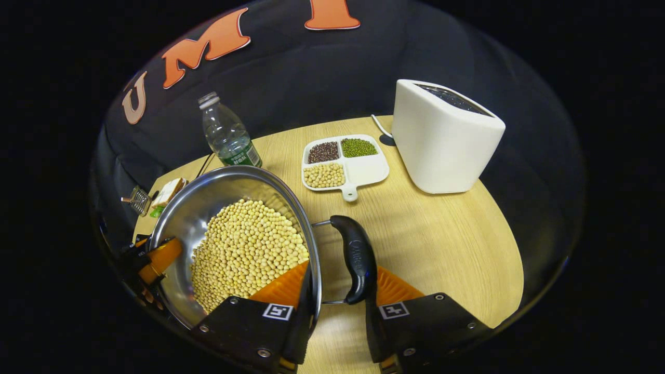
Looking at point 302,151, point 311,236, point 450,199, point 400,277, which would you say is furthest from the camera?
point 302,151

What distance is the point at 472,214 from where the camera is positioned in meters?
0.190

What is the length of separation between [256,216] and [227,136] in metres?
0.127

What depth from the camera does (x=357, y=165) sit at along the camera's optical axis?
0.270m

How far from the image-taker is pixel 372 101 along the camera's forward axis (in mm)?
422

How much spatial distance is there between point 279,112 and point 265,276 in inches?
18.38

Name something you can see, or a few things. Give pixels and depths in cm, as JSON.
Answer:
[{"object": "divided dish", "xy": [345, 163], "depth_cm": 27.4}, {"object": "bench", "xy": [441, 244], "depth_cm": 17.4}]

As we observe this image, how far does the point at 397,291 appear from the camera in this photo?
82mm

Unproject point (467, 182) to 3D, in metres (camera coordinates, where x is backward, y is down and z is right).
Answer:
(-0.191, -0.015, 0.201)

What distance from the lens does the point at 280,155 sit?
35.6 cm

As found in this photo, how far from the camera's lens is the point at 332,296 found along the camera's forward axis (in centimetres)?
15.5

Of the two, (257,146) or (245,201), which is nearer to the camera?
(245,201)

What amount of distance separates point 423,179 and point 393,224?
3.28 inches

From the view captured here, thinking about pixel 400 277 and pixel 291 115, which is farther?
pixel 291 115

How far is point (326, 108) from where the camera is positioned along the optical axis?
433 mm

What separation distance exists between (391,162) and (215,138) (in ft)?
0.939

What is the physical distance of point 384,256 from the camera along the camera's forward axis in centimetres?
17.9

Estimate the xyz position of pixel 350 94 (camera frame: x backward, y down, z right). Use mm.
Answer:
(-403, -314, 51)
